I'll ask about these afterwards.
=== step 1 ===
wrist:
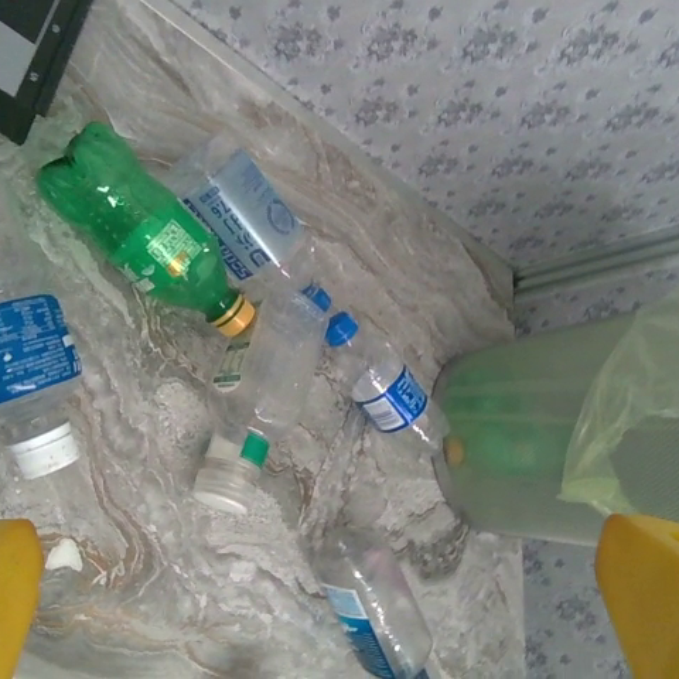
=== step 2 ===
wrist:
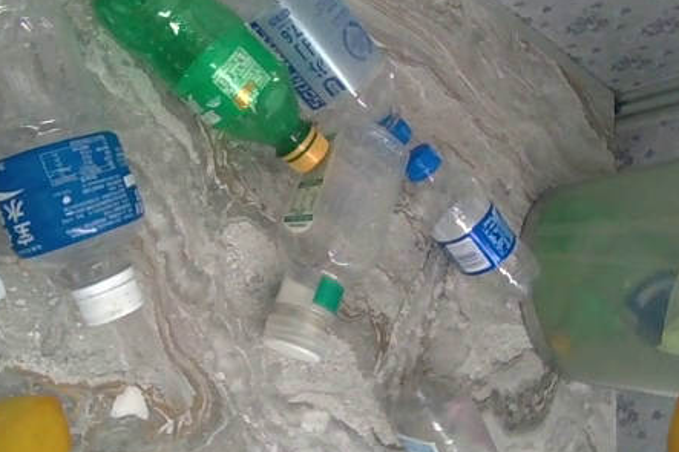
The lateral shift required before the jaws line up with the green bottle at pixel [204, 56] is 0.09 meters to the left.
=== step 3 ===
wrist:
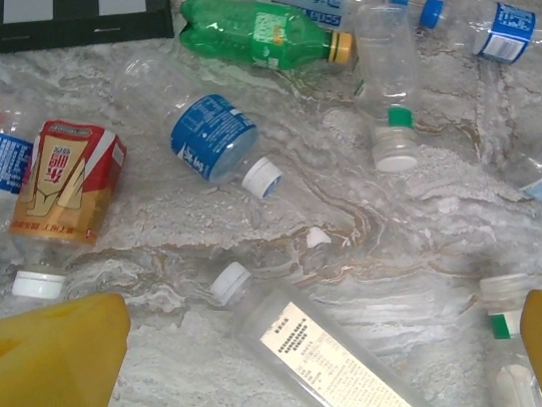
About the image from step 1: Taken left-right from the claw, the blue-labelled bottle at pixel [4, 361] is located 0.15 meters to the left.
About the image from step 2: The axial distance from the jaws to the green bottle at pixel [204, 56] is 0.27 meters.
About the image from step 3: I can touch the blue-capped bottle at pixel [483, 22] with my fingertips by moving 0.17 meters to the right, 0.03 meters up and 0.36 meters forward.
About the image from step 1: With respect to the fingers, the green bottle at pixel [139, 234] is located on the left.
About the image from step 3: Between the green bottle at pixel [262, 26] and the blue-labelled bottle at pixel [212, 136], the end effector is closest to the blue-labelled bottle.
